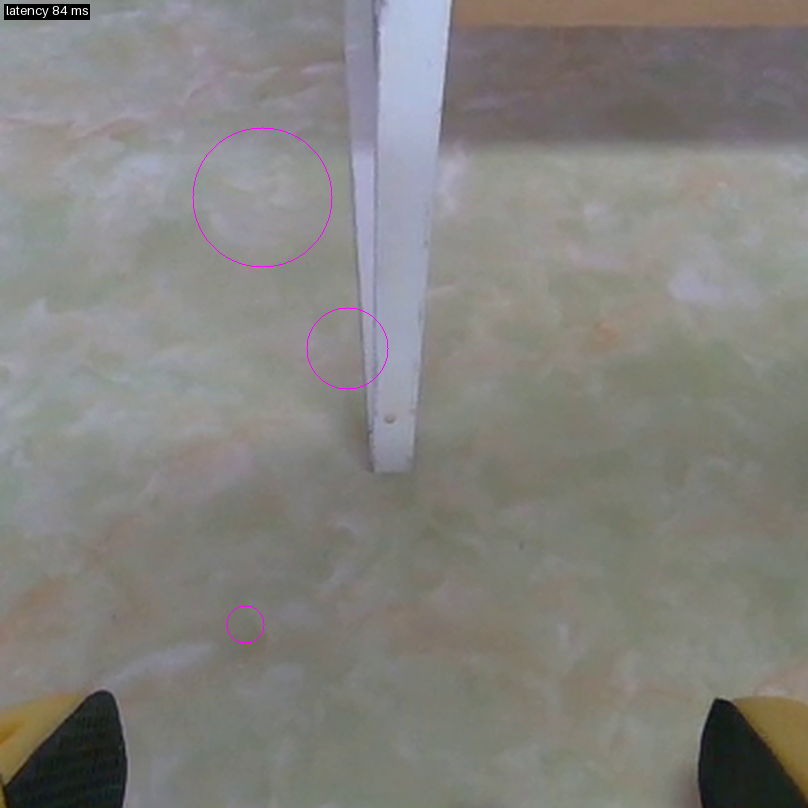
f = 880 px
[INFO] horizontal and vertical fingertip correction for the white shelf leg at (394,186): left 0.005 m / up 0.027 m
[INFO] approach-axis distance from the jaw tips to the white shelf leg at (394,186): 0.102 m
